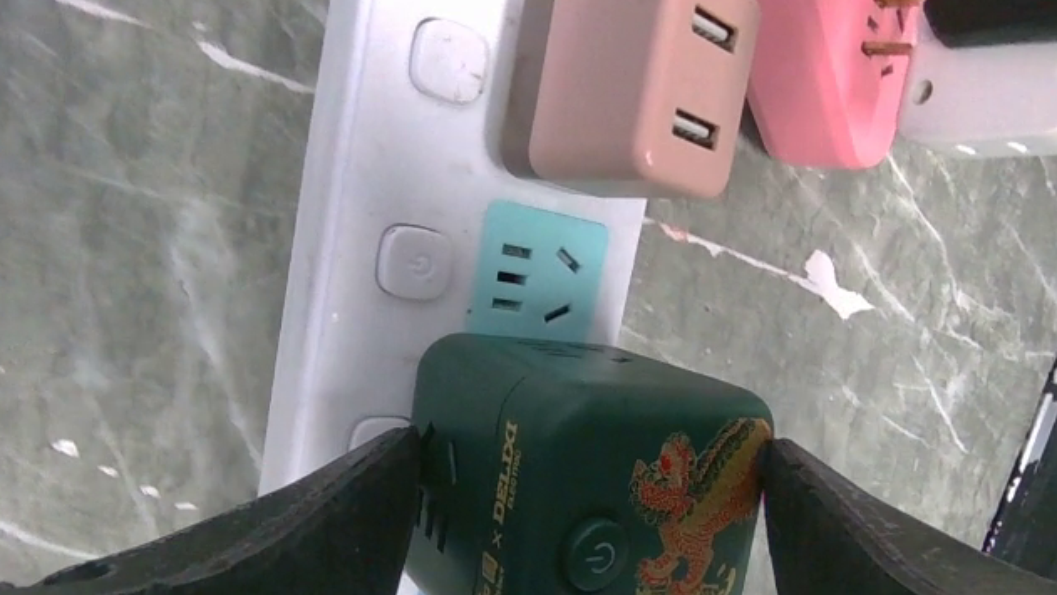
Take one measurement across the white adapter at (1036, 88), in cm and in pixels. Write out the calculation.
Physical size ~ 2.2 cm
Endpoints: (1032, 154), (1040, 44)
Size in the image = sqrt((1040 - 1032)**2 + (154 - 44)**2) = 110 px
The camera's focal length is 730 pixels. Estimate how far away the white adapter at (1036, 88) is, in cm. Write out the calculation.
Depth = focal length * physical size / size in the image = 730 * 2.2 / 110 = 14.6 cm
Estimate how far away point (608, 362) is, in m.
0.150
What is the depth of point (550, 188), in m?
0.172
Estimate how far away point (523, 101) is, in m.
0.154
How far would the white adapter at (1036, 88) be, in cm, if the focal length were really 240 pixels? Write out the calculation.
Depth = focal length * physical size / size in the image = 240 * 2.2 / 110 = 4.8 cm
